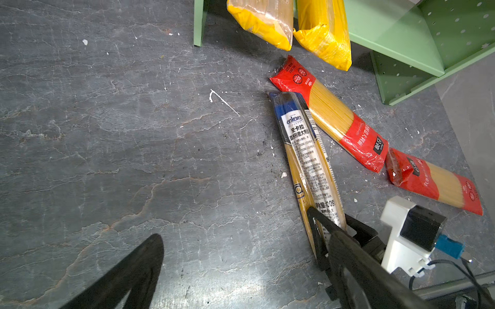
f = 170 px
Prompt: Is the claim 'the red-ended bag near [343, 125] is not on the right side of the photo' correct?
Response: no

Prompt: From which side should air be blown at the yellow packet near [322, 34] to move it away from the photo's middle, right or left?
Response: left

Prompt: Suppose a toy car drives from the red-ended bag near [343, 125] straight to the photo's left side. Does it have to cross the middle of the photo?
Response: yes

